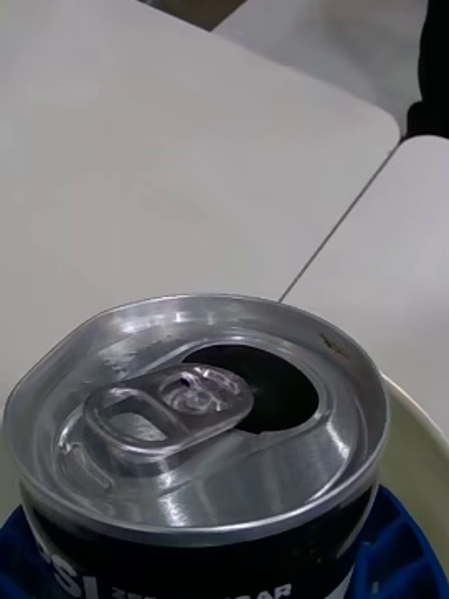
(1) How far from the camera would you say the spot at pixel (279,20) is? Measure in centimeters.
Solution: 203 centimeters
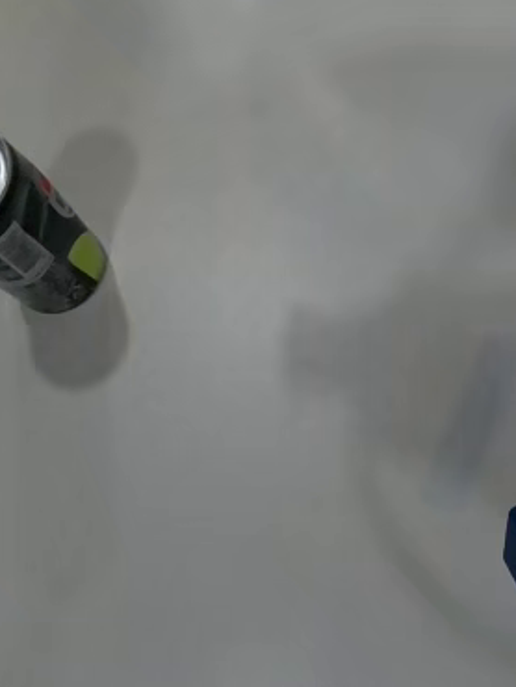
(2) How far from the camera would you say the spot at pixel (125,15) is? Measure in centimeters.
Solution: 43 centimeters
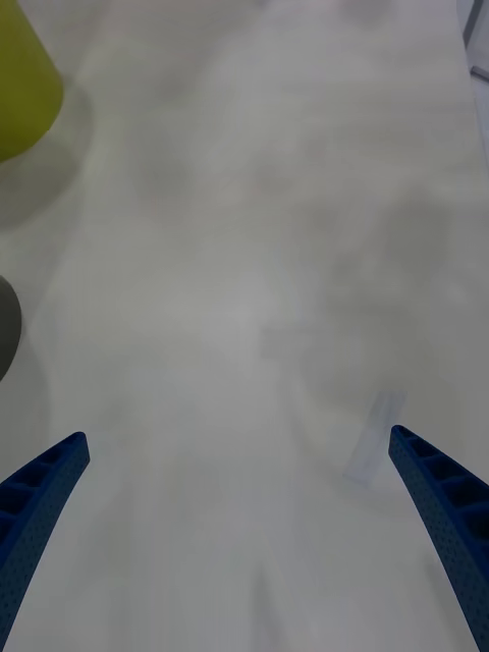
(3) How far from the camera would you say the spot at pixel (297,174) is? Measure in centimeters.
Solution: 37 centimeters
